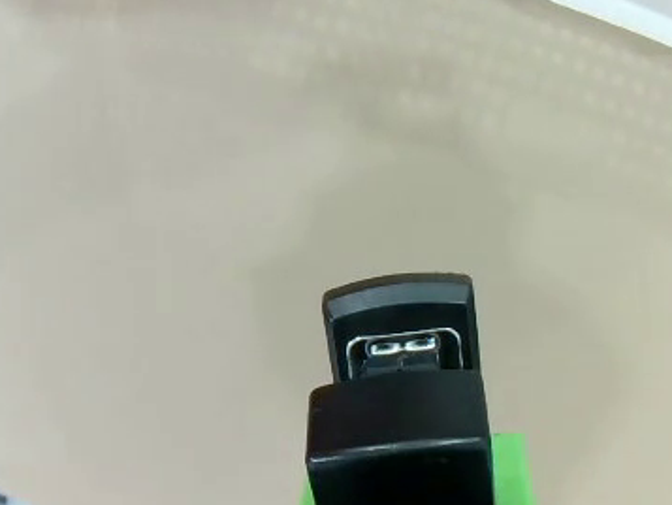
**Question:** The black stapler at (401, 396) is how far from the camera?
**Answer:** 4.1 in from the camera.

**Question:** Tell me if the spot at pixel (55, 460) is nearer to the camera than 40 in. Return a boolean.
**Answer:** True

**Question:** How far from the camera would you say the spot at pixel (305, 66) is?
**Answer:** Around 14.8 in.

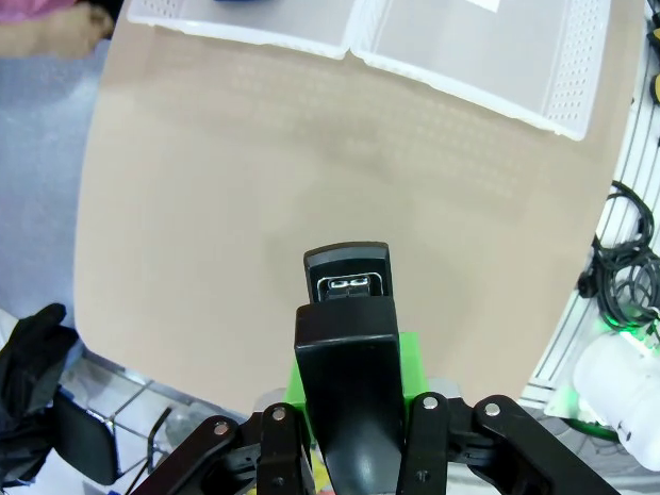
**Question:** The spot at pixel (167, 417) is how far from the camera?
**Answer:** 60.1 in from the camera.

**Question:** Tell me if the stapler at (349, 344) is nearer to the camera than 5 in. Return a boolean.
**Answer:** True

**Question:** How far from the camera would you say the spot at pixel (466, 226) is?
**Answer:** Around 15.0 in.

